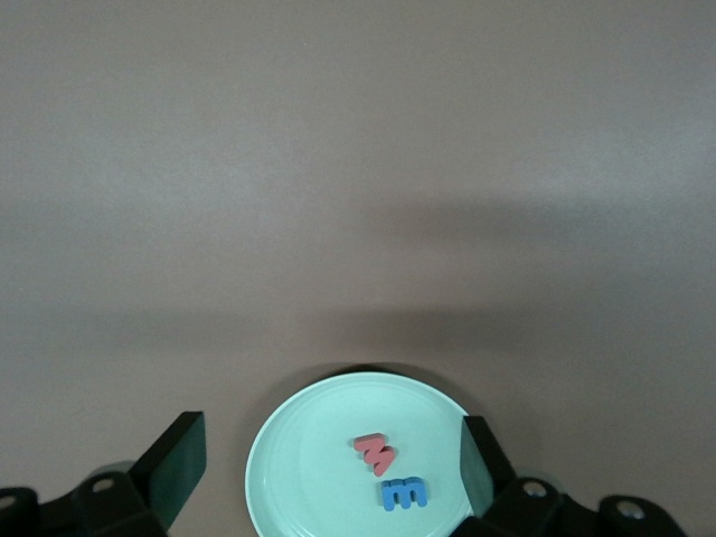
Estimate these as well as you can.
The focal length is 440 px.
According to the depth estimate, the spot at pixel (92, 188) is 33.2 cm from the camera.
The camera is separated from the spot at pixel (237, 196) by 33.2 cm.
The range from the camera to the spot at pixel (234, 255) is 34.0 cm.
